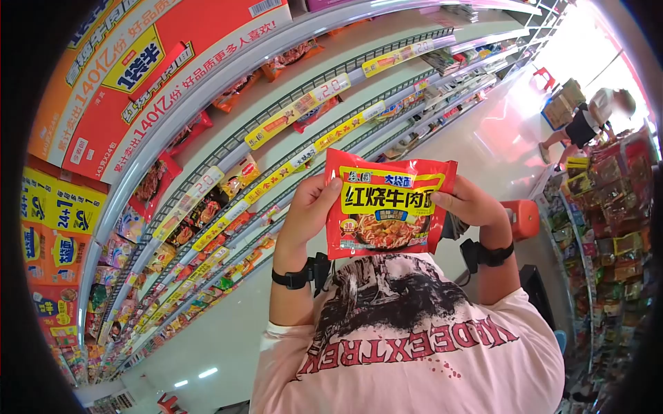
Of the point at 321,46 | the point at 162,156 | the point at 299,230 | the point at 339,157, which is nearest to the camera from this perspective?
the point at 339,157

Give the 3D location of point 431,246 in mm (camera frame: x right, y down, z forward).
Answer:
(152, 57, 346)

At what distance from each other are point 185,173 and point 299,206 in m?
0.384

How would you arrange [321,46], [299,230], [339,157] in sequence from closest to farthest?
[339,157]
[299,230]
[321,46]

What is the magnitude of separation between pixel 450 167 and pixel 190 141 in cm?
58.2

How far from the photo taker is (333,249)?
0.332 metres

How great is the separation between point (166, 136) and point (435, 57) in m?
1.091

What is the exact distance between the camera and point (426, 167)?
0.280 m

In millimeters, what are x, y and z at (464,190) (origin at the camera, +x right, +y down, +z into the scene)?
(183, -36, 286)

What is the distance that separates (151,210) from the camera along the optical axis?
402 mm

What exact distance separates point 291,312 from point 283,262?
0.346 feet

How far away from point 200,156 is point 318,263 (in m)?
0.412

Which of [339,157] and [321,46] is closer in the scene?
[339,157]

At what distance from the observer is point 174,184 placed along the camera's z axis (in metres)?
0.420

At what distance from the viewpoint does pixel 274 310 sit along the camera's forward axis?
361 mm

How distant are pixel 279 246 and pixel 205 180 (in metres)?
0.278

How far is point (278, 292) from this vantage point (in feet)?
1.164

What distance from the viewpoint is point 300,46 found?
405 millimetres

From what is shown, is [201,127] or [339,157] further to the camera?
[201,127]

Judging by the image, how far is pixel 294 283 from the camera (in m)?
0.347

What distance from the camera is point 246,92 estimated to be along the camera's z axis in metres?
0.438

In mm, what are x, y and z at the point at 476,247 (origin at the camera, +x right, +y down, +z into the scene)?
(248, 63, 341)

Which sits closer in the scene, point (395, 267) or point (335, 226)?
point (335, 226)
